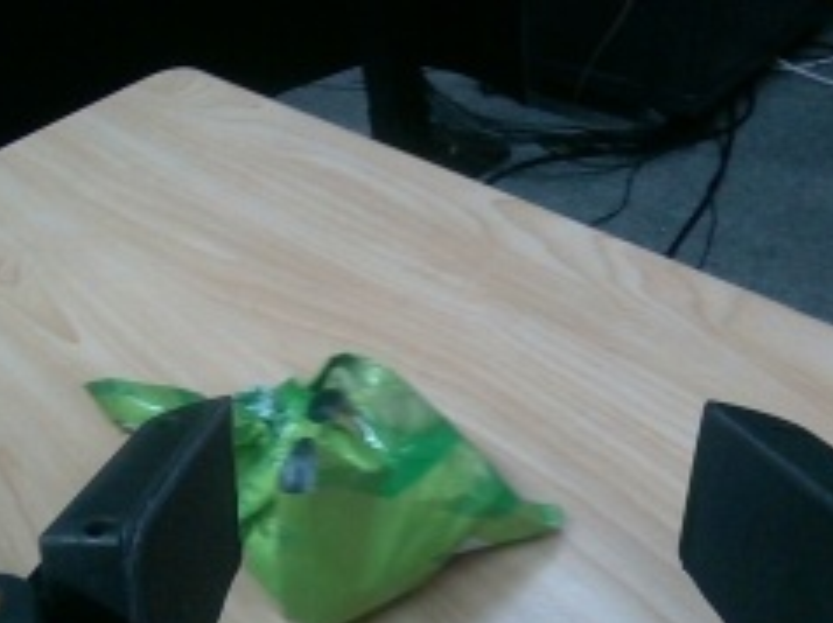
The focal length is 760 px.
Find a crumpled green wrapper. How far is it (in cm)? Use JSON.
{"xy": [344, 484], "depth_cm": 18.5}
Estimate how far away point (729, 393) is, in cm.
26.4
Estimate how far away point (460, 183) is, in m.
0.381
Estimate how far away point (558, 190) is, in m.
1.435
